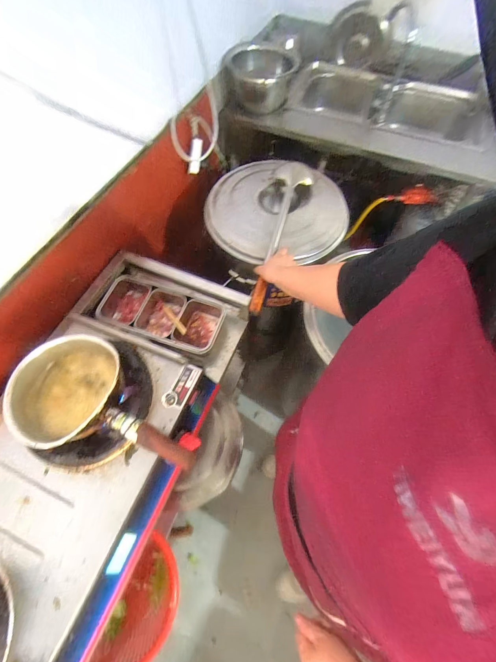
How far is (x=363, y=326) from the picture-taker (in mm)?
273

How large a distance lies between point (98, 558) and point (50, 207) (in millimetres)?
974

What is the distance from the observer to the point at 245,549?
1136mm

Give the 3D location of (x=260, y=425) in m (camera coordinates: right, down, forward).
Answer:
(0.062, 0.452, 1.324)

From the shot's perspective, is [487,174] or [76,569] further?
[487,174]

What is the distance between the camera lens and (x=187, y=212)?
103.5 cm

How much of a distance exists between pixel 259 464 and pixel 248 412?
23.0cm

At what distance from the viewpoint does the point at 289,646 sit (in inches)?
43.35

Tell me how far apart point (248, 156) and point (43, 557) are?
1352mm

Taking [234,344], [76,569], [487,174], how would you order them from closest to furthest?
[76,569] → [234,344] → [487,174]

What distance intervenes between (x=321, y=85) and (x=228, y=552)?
6.606 ft

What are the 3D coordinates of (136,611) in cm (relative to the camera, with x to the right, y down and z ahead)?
(-31.1, 78.8, 77.4)

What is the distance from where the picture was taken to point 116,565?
19.26 inches

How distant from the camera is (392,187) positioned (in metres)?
1.263

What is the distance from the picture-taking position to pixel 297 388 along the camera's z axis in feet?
3.337

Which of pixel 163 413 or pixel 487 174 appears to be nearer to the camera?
pixel 163 413

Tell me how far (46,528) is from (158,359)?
350mm

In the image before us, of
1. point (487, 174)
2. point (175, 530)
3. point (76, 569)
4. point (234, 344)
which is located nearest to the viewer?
point (76, 569)

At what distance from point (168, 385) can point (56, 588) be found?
1.212ft

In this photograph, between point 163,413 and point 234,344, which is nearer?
point 163,413

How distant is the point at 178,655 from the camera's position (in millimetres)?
996

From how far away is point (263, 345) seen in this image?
1361 millimetres

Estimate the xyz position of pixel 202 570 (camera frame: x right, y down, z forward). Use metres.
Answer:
(-0.185, 0.989, 1.137)
